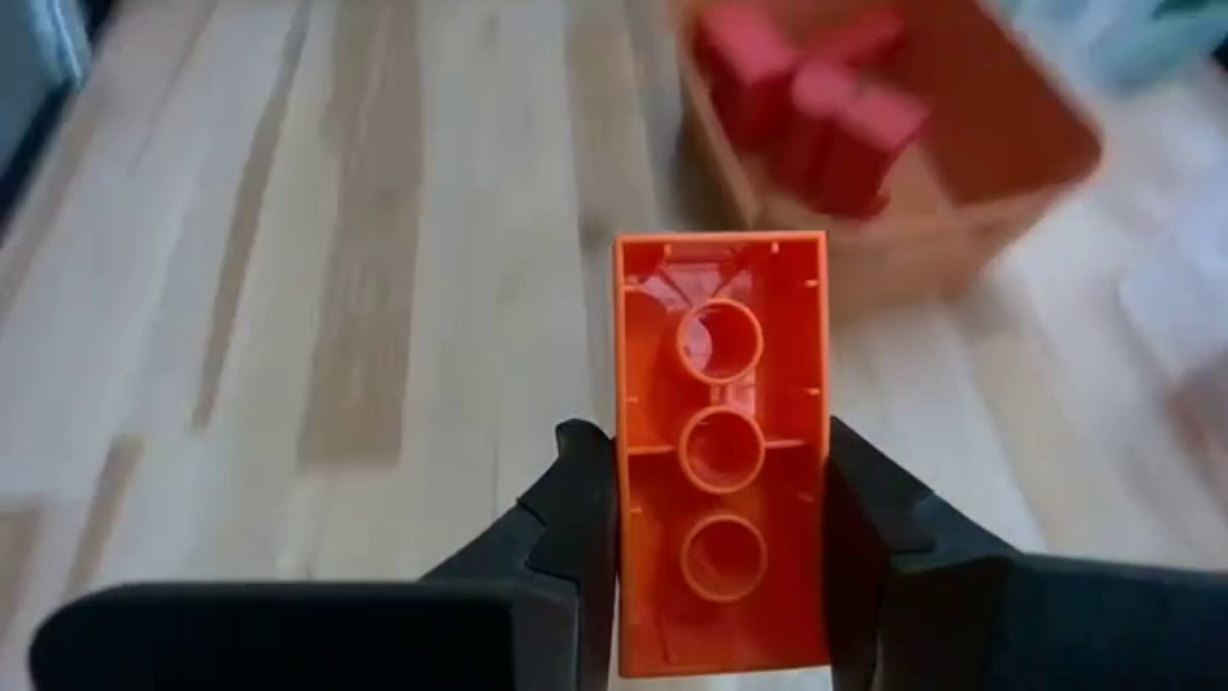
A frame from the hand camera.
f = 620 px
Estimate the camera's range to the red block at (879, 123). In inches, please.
Approximately 11.1 inches
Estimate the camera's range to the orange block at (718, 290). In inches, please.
Approximately 3.8 inches
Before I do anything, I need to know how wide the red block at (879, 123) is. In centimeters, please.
Approximately 3.0 centimeters
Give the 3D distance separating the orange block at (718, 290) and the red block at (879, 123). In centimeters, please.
Approximately 23.2 centimeters
